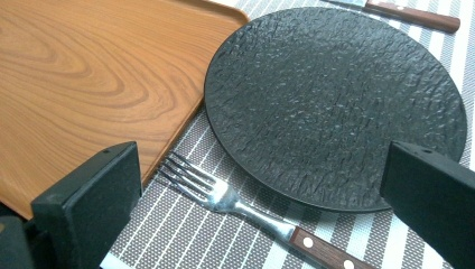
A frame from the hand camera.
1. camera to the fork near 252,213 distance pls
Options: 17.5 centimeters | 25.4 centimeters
17.5 centimeters
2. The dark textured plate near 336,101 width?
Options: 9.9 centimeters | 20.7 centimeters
20.7 centimeters
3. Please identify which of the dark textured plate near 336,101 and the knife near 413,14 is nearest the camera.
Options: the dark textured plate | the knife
the dark textured plate
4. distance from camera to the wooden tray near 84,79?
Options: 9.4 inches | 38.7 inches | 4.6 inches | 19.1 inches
9.4 inches
